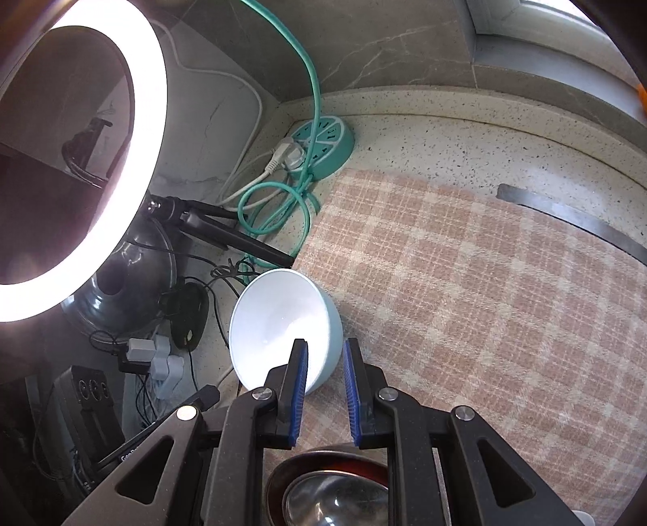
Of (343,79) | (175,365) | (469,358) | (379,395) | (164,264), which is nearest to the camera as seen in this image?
(379,395)

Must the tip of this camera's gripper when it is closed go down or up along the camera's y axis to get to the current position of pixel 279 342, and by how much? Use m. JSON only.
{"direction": "down", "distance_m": 0.021}

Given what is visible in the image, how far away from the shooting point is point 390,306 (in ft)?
0.686

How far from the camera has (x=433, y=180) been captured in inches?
9.76

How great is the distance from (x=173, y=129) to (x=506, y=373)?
0.493m

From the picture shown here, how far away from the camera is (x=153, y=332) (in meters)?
0.458

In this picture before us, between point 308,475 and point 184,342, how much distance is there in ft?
1.191

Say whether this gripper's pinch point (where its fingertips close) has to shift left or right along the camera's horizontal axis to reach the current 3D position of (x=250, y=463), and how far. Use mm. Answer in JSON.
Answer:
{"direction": "left", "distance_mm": 20}

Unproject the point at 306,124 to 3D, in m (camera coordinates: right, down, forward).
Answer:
(-0.030, -0.254, 0.350)

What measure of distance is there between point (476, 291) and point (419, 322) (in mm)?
54

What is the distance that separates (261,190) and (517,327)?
1.191 ft

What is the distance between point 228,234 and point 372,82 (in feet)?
0.943

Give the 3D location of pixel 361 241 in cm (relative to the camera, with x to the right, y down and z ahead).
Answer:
(3.6, -3.8, 23.9)

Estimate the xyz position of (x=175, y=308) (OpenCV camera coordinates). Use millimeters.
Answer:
(-301, 56, 436)

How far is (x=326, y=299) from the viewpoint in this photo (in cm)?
17.9

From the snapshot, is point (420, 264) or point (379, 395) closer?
point (379, 395)

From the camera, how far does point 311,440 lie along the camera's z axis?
0.704 ft

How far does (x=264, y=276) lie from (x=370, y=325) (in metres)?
0.102

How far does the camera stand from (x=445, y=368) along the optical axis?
17.1 centimetres

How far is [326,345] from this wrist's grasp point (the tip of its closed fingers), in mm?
36

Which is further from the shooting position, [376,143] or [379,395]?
[376,143]

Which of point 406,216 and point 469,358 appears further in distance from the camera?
point 406,216

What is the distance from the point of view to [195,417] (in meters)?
0.062

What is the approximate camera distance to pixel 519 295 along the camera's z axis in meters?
0.152

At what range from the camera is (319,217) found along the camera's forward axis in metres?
0.266

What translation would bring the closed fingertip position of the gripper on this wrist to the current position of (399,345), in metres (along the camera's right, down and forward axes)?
(0.061, 0.017, 0.067)

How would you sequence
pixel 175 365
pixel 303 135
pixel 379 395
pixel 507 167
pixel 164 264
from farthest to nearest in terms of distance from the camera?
pixel 164 264, pixel 175 365, pixel 303 135, pixel 507 167, pixel 379 395
